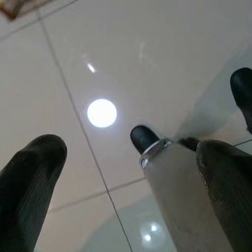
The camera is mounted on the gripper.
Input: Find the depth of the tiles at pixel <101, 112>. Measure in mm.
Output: 655 millimetres
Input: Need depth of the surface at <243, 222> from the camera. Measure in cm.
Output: 7.0 centimetres
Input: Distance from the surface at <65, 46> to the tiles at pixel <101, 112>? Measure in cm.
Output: 23.4 centimetres
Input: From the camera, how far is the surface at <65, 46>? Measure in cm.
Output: 64.2 centimetres
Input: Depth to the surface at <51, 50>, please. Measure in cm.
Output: 64.5 centimetres
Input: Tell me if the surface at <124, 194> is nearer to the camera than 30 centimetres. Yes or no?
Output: No
